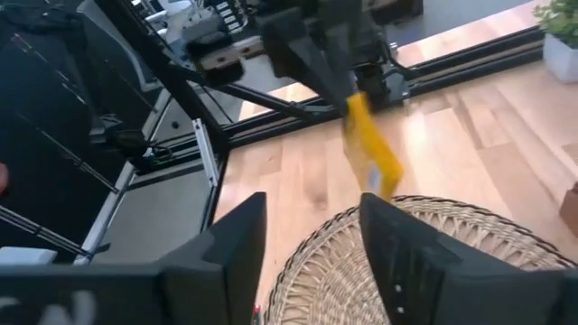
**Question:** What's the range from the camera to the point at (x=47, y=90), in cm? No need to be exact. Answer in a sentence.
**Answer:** The camera sees the point at (x=47, y=90) at a depth of 203 cm.

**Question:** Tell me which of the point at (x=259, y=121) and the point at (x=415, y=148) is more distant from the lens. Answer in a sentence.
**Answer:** Between the point at (x=259, y=121) and the point at (x=415, y=148), the more distant from the lens is the point at (x=259, y=121).

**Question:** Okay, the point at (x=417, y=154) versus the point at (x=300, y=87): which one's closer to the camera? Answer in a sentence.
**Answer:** Out of the point at (x=417, y=154) and the point at (x=300, y=87), closest to the camera is the point at (x=417, y=154).

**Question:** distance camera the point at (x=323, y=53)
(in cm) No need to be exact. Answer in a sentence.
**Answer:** The range from the camera to the point at (x=323, y=53) is 21 cm.

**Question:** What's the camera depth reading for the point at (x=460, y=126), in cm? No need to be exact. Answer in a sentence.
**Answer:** In this image, the depth of the point at (x=460, y=126) is roughly 48 cm.

